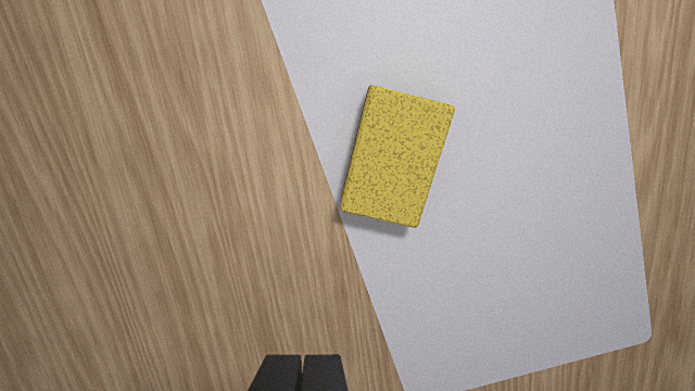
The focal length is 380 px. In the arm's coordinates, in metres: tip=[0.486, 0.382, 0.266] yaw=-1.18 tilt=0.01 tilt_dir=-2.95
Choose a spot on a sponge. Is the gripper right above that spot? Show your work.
Sponge: at (395, 155)
Going straight down, the gripper lands at: (333, 169)
Gap right in the picture ≈ 0.047 m
Gap up in the picture ≈ 0.017 m
Picture right, in the arm's axes = (cos(yaw), sin(yaw)) = (cos(-1.18), sin(-1.18)) = (0.381, -0.925)
Picture up, in the arm's axes = (-sin(yaw), cos(yaw)) = (0.925, 0.381)
Move = gap right × picture right + gap up × picture up = 0.047 × (0.381, -0.925) + 0.017 × (0.925, 0.381) = (0.034, -0.037) m
Goal = tip + move = (0.486, 0.382) + (0.034, -0.037) = (0.520, 0.345) m
Distance to move = √(0.034² + (-0.037)²) = 0.050 m
Lined up (within 0.02 m)? 0.050 ≥ 0.02, so no
